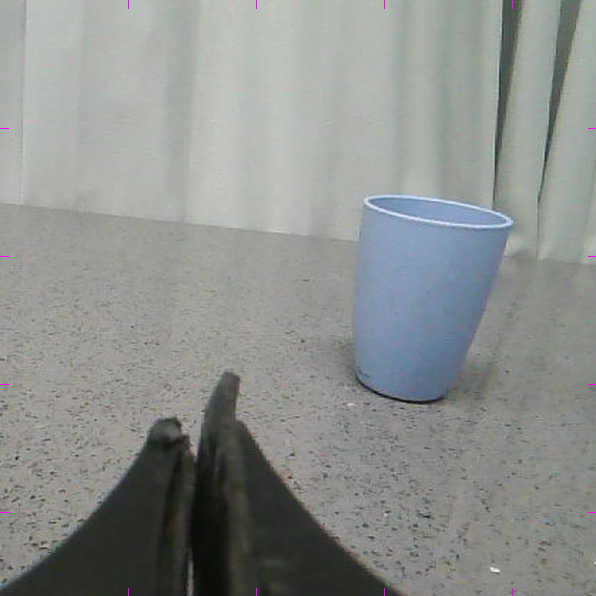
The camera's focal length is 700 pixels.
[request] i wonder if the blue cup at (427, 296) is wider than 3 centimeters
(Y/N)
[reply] Y
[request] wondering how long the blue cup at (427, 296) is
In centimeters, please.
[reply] 12.1 centimeters
